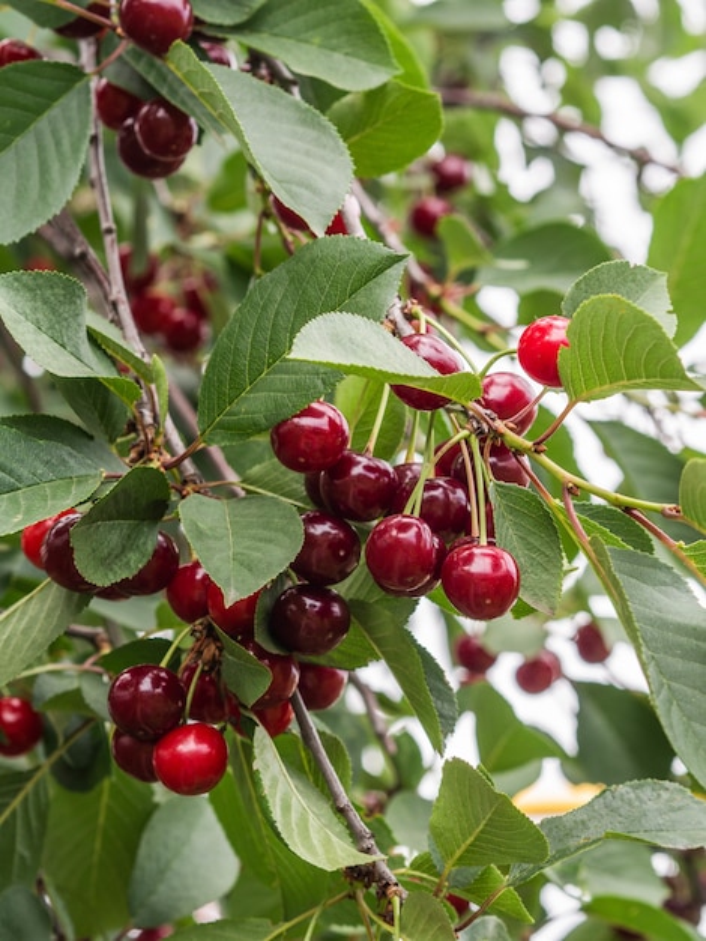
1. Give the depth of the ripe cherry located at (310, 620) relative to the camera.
approximately 43.1 centimeters
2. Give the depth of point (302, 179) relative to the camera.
approximately 47.2 centimeters
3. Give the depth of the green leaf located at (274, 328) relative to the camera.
approximately 43.7 centimeters
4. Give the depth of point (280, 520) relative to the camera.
approximately 42.4 centimeters
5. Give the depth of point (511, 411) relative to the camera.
approximately 43.8 centimeters
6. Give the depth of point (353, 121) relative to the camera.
approximately 54.9 centimeters
